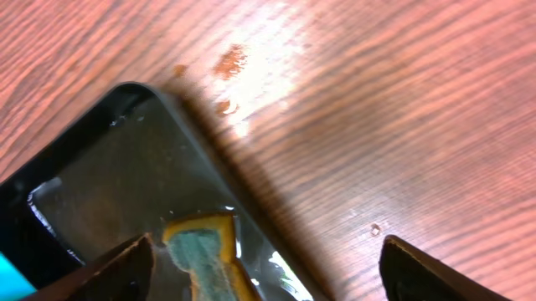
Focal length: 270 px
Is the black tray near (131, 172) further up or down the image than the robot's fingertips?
The black tray near (131, 172) is further up in the image.

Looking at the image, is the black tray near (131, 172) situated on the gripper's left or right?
Left, as far as I can tell.

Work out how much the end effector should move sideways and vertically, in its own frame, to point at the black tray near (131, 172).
Move 4.4 inches to the left and 1.5 inches down.

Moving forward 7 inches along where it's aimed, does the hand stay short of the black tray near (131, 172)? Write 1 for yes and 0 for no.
0

